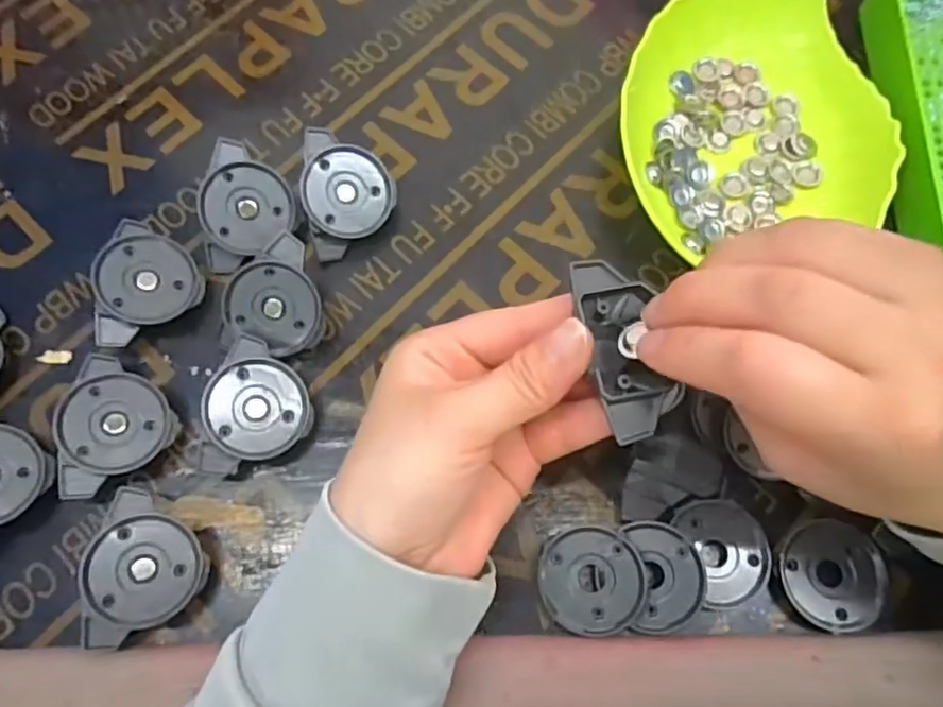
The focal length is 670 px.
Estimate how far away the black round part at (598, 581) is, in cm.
26.7
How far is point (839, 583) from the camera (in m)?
0.27
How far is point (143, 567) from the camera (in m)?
0.26
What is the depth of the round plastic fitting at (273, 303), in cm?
30.0
